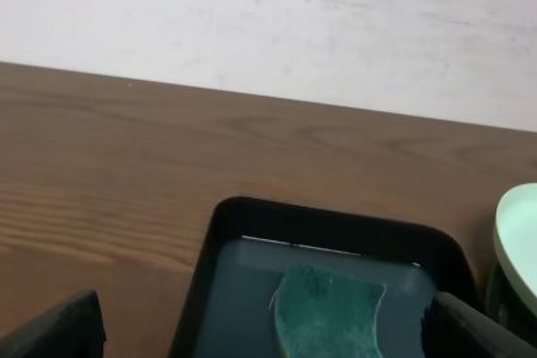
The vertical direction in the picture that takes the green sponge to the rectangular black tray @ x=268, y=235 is up.
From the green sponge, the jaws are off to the left as seen in the photo.
